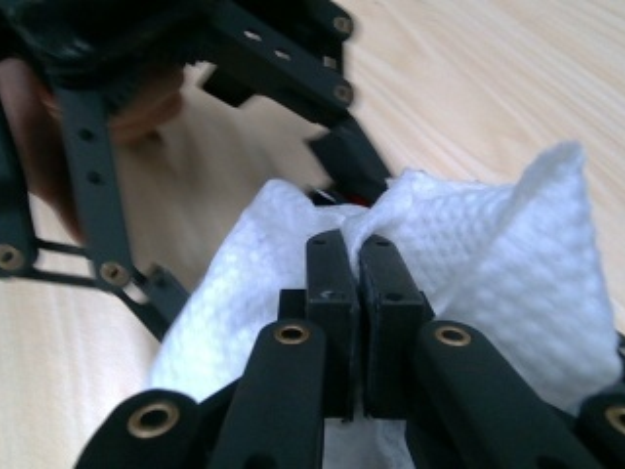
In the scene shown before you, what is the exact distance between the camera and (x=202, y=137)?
0.20 metres

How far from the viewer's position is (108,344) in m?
0.14

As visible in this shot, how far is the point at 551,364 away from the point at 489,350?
0.02 m

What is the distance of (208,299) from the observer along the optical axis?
90 mm

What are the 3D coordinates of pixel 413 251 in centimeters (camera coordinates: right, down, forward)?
(2.2, 0.4, 9.3)

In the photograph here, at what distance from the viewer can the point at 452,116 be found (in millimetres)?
199

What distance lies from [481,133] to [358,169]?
0.08m

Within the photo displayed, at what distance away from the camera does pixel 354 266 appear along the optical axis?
0.288 ft

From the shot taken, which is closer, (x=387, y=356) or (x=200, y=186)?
(x=387, y=356)

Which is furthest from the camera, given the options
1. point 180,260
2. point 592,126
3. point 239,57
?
point 592,126

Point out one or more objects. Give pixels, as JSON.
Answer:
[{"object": "white wipe", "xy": [475, 264]}]

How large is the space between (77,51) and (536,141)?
0.18m

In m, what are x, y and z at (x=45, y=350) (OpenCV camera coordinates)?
(-0.092, 0.040, 0.143)

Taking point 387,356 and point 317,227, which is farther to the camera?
point 317,227

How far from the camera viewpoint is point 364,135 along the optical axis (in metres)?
0.14

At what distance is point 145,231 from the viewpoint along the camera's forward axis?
0.554 feet

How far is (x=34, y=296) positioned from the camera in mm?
155

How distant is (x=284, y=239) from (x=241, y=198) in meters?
0.09
